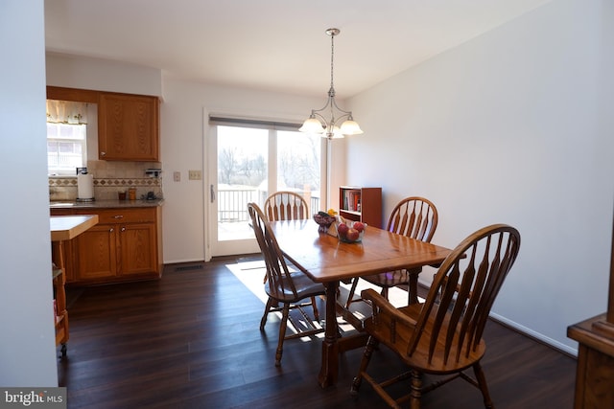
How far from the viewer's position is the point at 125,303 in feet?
8.66

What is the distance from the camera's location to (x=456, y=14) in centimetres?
221

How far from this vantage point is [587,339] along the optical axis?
58 centimetres

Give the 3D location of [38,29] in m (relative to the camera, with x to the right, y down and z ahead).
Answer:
(-0.75, -0.49, 0.83)

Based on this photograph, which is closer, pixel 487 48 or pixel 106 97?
pixel 487 48

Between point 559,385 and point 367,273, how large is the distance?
4.39 ft

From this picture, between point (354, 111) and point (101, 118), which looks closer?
point (101, 118)

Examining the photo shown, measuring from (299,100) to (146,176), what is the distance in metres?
2.30

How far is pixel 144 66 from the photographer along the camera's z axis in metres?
3.26

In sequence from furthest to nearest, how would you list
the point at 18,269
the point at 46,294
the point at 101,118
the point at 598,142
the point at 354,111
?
the point at 354,111
the point at 101,118
the point at 598,142
the point at 46,294
the point at 18,269

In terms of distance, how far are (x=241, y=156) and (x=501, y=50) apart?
3110 millimetres

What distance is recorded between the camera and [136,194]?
11.8 feet

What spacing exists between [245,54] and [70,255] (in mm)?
2603

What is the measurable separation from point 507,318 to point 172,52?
3.80m

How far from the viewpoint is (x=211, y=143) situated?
3.97 metres

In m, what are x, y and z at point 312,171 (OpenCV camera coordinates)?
(0.08, -0.51, 4.60)

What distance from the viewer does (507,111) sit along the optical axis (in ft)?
7.52

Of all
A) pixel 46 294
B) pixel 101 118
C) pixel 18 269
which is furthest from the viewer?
pixel 101 118

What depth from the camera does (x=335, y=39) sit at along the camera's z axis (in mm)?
2615

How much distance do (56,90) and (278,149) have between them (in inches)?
99.8

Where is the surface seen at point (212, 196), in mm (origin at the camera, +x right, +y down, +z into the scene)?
(-1275, -104, 3994)

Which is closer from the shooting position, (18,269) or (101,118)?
(18,269)

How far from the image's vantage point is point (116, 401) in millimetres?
1498
